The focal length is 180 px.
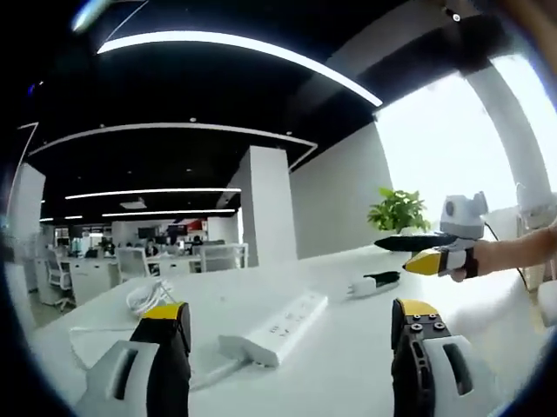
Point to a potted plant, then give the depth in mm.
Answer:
[399, 210], 837 mm

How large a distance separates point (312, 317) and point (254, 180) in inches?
139.26

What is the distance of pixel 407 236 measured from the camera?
26.6 cm

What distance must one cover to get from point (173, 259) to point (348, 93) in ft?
11.398

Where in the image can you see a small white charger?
[359,285]

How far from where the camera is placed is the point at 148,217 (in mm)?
4618

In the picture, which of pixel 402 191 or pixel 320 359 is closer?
pixel 320 359

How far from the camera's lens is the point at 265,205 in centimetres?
366.6

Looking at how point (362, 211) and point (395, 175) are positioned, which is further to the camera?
point (362, 211)

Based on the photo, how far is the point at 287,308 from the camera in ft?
0.892

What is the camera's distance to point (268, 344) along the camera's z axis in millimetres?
175

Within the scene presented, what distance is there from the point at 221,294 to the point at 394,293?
17.63 inches

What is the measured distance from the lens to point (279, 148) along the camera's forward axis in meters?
3.793

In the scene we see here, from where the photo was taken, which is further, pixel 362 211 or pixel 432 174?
pixel 362 211

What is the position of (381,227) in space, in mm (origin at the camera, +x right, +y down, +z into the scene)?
(560, 46, 994)

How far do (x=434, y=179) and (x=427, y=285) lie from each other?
2144 millimetres

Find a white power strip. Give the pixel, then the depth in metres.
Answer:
(279, 329), 0.213 metres

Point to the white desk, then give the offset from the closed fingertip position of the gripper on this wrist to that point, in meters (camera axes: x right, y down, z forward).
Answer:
(348, 364), offset (0.068, 0.104, 0.018)

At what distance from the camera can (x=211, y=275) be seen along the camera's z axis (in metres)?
0.802

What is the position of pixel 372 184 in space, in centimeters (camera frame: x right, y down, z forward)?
(131.5, -54.0, 261.4)

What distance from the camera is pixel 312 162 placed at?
3948 millimetres
